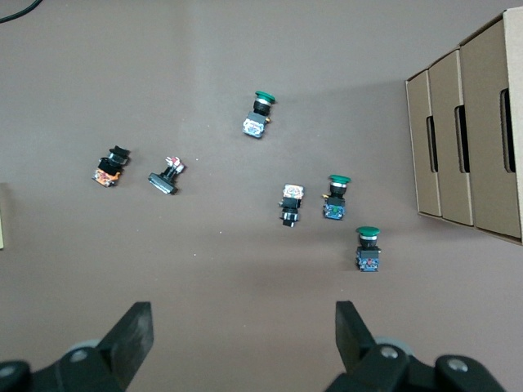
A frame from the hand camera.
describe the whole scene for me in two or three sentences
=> six small objects that look like little toy figures or vehicles are scattered over a plain grey-brown surface, and three of them have green round tops. on the right there's a row of tan box-like things with dark slots. two black gripper fingers poke in from the bottom of the view.
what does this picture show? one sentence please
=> it shows a robot gripper's view of a few small toy-like objects spread out on a plain surface, with some tan boxes off to the right.
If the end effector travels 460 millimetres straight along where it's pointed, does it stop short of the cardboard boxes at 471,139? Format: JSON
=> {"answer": false}
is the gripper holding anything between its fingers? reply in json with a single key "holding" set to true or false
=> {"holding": false}
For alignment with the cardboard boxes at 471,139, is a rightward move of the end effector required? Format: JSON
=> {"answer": true}
